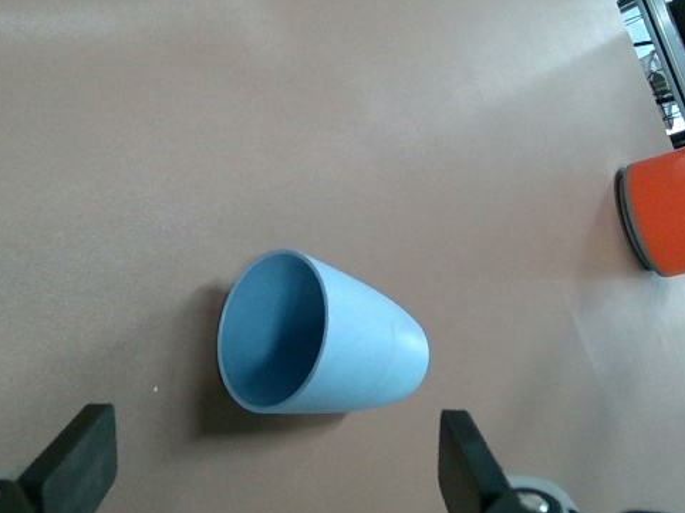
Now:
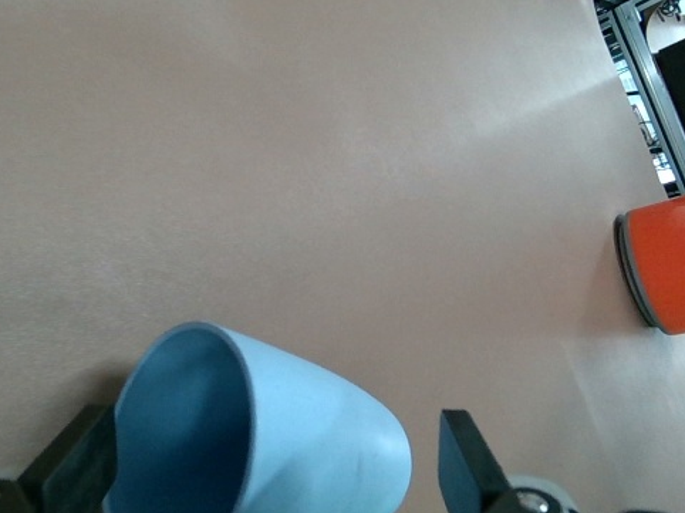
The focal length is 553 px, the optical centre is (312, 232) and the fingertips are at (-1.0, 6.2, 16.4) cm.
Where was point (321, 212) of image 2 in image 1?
[354, 180]
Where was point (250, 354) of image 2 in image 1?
[322, 271]
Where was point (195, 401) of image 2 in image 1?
[274, 311]
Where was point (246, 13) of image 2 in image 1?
[289, 19]
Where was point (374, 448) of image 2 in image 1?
[403, 340]
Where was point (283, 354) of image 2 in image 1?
[341, 274]
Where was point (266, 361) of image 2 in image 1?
[331, 277]
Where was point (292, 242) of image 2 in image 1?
[332, 205]
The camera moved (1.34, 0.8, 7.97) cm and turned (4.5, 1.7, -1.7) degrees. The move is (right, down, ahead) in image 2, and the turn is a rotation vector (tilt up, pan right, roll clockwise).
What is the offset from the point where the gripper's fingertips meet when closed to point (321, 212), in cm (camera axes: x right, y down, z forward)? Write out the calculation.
Match in image 1: (354, 180)
Lens distortion: small
With the camera's turn undone = (354, 180) rotated by (-4.5, -1.7, 1.7) degrees = (338, 225)
Shift in x = 338 - 321 = 17 px
Pixels from centre = 338 - 312 = 26 px
Depth = (focal length * move right - pixels from centre * move ahead) / shift = (553 * 1.34 - 26 * 7.97) / 17 = (741.02 - 207.22) / 17 = 533.8 / 17 = 31.4 cm
Right of the camera = (x - centre x) * depth / focal length = (321 - 312) * 31.4 / 553 = 0.5 cm
Down from the camera = (y - centre y) * depth / focal length = (212 - 232) * 31.4 / 553 = -1.1 cm
Offset = (right, down, depth) - fingertips = (0.5, -1.1, 31.4) - (-1.0, 6.2, 16.4) = (1.5, -7.3, 15.0) cm
Between the fingers? no
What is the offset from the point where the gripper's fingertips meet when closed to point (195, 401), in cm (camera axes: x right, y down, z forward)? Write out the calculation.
Match in image 1: (274, 311)
Lens distortion: small
With the camera's turn undone = (274, 311) rotated by (-4.5, -1.7, 1.7) degrees = (254, 355)
Shift in x = 254 - 195 = 59 px
Pixels from centre = 254 - 312 = -58 px
Depth = (focal length * move right - pixels from centre * move ahead) / shift = (553 * 1.34 - (-58) * 7.97) / 59 = (741.02 - (-462.26)) / 59 = 1203.28 / 59 = 20.4 cm
Right of the camera = (x - centre x) * depth / focal length = (195 - 312) * 20.4 / 553 = -4.3 cm
Down from the camera = (y - centre y) * depth / focal length = (401 - 232) * 20.4 / 553 = 6.2 cm
Offset = (right, down, depth) - fingertips = (-4.3, 6.2, 20.4) - (-1.0, 6.2, 16.4) = (-3.3, 0.0, 4.0) cm
Between the fingers? no
